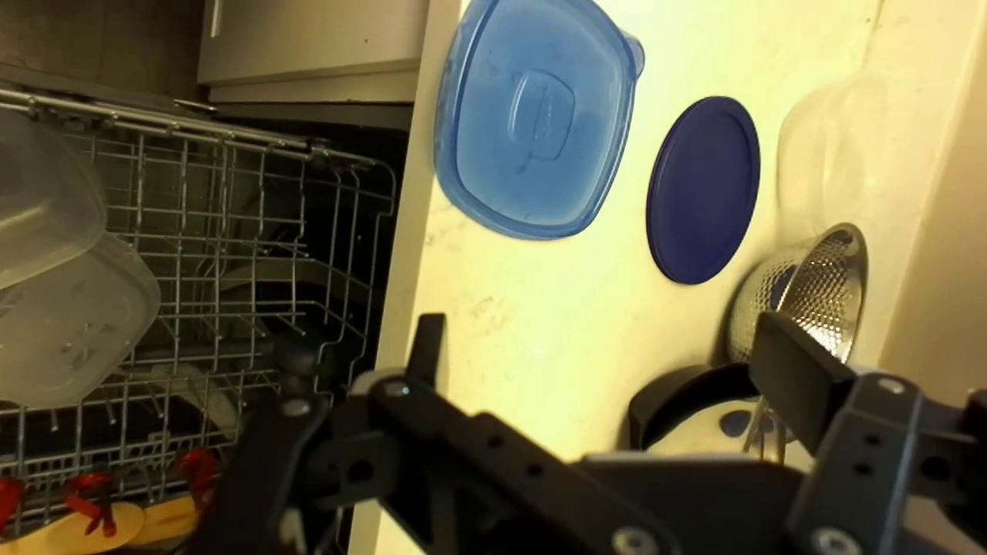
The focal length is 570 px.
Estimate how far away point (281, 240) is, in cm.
71.8
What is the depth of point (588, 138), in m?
0.434
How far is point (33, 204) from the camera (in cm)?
45.4
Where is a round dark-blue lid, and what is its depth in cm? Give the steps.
Pixel: (704, 189)
Edge pixels: (681, 284), (724, 97)
Size in pixels = √((724 - 681)² + (284 - 97)²) = 192 px
Physical size ≈ 18.1 cm
Depth = focal length · physical size / size in pixels = 570 · 18.1 / 192 = 53.7 cm
